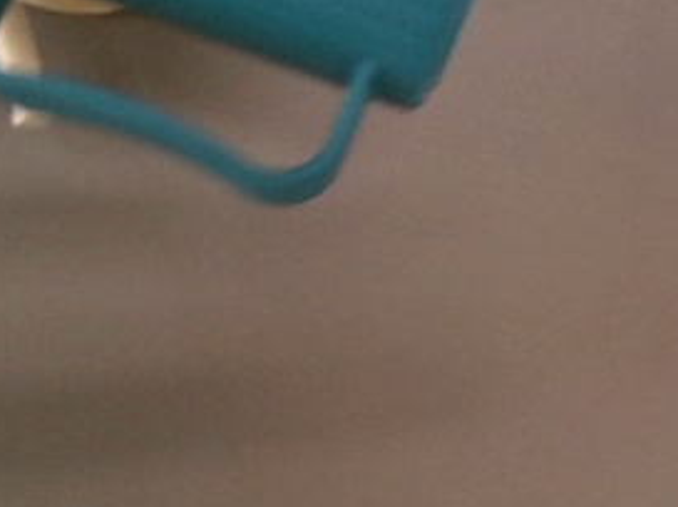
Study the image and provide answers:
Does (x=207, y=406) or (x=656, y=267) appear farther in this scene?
(x=656, y=267)

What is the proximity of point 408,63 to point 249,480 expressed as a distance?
34.2cm

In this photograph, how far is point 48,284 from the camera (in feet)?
1.451

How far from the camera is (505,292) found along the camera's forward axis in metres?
0.492

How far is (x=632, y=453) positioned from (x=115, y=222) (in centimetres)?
30.7

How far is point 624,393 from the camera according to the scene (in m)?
0.523

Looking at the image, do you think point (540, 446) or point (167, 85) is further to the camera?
point (540, 446)

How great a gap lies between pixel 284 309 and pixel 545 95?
165 mm

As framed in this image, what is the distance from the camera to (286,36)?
0.184m

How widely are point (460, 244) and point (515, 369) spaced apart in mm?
77

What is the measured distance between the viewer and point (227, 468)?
0.481 m

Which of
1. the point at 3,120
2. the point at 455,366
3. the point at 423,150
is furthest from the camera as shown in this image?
the point at 455,366

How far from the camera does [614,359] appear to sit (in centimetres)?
51.7

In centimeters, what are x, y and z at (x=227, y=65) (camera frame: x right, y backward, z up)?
(-4.7, -43.6, 8.2)

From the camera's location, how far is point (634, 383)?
524 mm

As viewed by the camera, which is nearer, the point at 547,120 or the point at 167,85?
the point at 167,85

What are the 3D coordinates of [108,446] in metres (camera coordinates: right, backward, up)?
(-0.103, -0.465, -0.088)

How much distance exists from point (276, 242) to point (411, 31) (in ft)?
0.949

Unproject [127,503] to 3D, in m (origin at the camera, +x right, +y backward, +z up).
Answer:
(-0.096, -0.474, -0.117)

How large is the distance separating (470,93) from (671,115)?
11.5 centimetres

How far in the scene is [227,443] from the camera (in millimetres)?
478

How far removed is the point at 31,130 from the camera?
1.397ft

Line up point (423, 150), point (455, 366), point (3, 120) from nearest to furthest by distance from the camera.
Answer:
point (3, 120) → point (423, 150) → point (455, 366)
